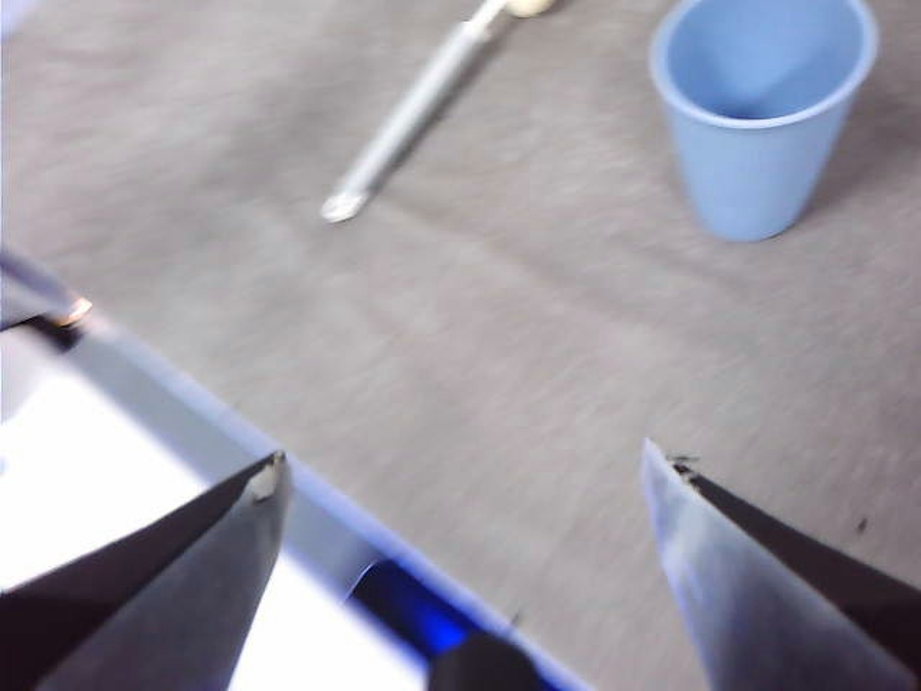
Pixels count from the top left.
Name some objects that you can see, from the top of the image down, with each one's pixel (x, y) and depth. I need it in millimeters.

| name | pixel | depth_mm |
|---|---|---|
| silver metal utensil | [462, 46] | 447 |
| blue plastic cup | [757, 95] | 319 |

